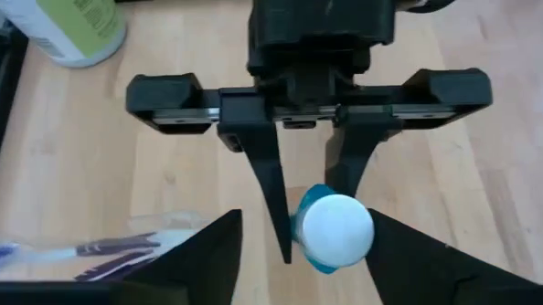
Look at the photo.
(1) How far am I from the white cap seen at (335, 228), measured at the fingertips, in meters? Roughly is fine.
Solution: 0.02
